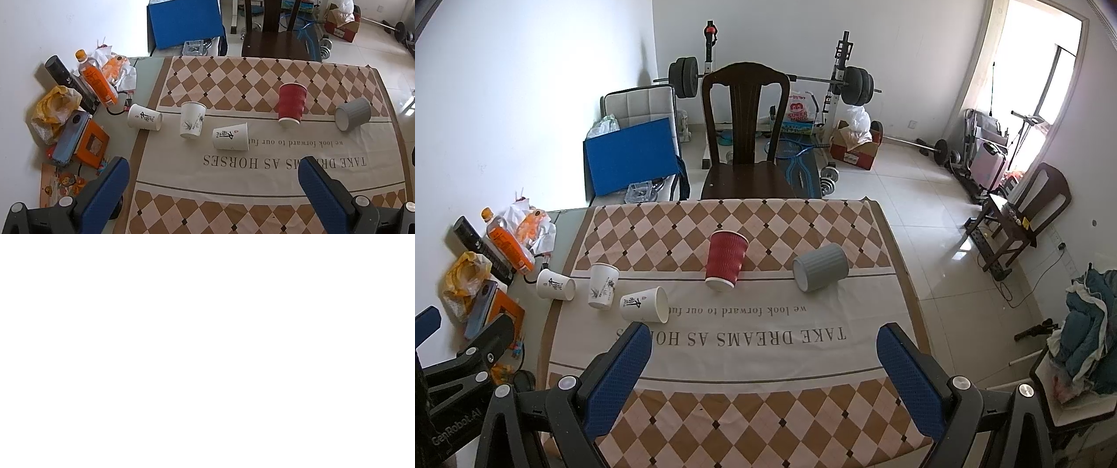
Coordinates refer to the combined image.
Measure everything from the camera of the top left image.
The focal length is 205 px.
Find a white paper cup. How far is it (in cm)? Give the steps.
Position in the image: (230, 136)
Edge pixels: (212, 138), (248, 136)
Apparent size = √((248 − 212)² + (138 − 136)²) = 36 px
Real size ≈ 9.2 cm
Distance = focal length × real size ÷ apparent size = 205 × 9.2 ÷ 36 = 52.4 cm
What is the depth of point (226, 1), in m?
2.37
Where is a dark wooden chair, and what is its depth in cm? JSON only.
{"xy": [272, 8], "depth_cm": 124.5}
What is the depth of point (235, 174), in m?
0.51
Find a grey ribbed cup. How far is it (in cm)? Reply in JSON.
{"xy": [352, 114], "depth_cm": 49.1}
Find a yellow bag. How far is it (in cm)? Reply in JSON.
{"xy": [53, 110], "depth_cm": 46.0}
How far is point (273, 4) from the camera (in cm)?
122.4
